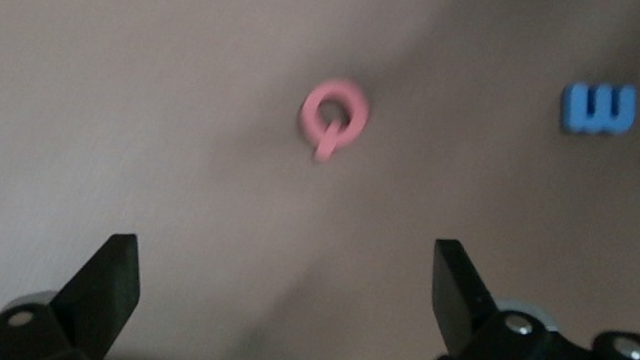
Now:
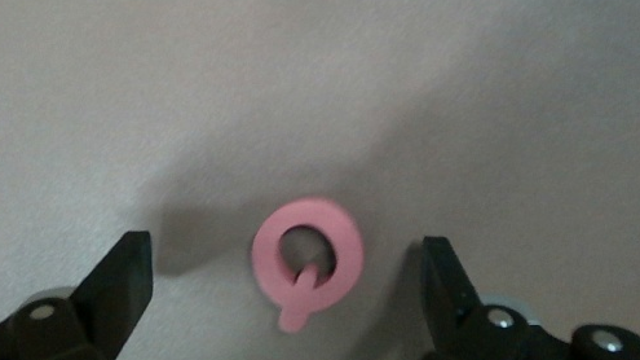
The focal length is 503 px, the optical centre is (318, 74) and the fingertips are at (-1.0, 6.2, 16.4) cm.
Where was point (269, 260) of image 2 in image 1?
[311, 117]
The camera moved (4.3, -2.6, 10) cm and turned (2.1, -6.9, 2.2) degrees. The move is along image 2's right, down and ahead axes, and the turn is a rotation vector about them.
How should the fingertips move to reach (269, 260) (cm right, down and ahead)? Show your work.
Match in image 1: (311, 117)
Lens distortion: small
Without the rotation = (311, 117) rotated by (-2.1, 6.9, -2.2) degrees = (374, 135)
Disparity in y = 135 - 260 = -125 px
Pixels from centre = 135 - 74 = 61 px
Depth = (focal length · move down - pixels from centre · move ahead) / disparity = (503 · (-2.6) - 61 · 10) / (-125) = (-1307.8 - 610) / (-125) = -1917.8 / (-125) = 15.3 cm
Right of the camera = (x - centre x) · depth / focal length = (269 - 318) · 15.3 / 503 = -1.5 cm
Down from the camera = (y - centre y) · depth / focal length = (260 - 74) · 15.3 / 503 = 5.7 cm
From the fingertips = (right, down, depth) - fingertips = (-1.5, 5.7, 15.3) - (-1.0, 6.2, 16.4) = (-0.5, -0.5, -1.1) cm
Would closing now pinch that exact spot? yes
